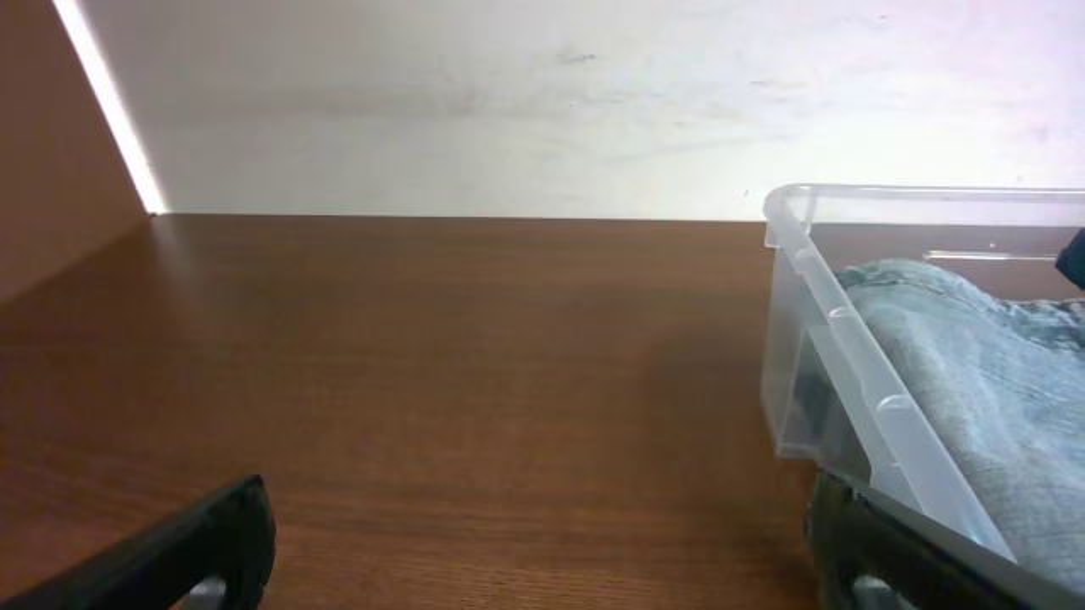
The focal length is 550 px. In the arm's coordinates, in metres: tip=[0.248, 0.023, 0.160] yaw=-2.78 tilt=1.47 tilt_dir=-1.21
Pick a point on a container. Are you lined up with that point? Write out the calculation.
Container: pixel (992, 234)
Spot straight below the gripper: below the image
Gap right in the image ≈ 0.262 m
Gap up in the image ≈ 0.231 m
Image right, in the arm's axes = (cos(yaw), sin(yaw)) = (cos(-2.78), sin(-2.78)) = (-0.935, -0.354)
Image up, in the arm's axes = (-sin(yaw), cos(yaw)) = (0.354, -0.935)
Move = gap right × image right + gap up × image up = 0.262 × (-0.935, -0.354) + 0.231 × (0.354, -0.935) = (-0.163, -0.309) m
Target = tip + move = (0.248, 0.023) + (-0.163, -0.309) = (0.085, -0.286) m
Distance to move = √((-0.163)² + (-0.309)²) = 0.349 m
Lined up (within 0.02 m)? 0.349 ≥ 0.02, so no
